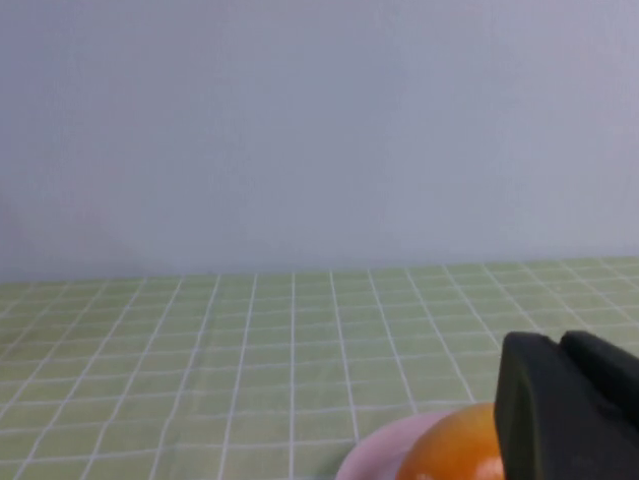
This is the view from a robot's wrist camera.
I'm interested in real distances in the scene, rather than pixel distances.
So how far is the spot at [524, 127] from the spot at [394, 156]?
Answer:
15.3 cm
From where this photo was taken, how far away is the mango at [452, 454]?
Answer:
33.6 cm
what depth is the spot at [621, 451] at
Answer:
7.2 cm
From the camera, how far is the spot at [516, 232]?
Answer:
76.9 cm
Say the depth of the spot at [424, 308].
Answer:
65.6 cm
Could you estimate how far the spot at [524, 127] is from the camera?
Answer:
72.1 cm
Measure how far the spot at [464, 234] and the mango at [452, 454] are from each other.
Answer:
46.2 cm
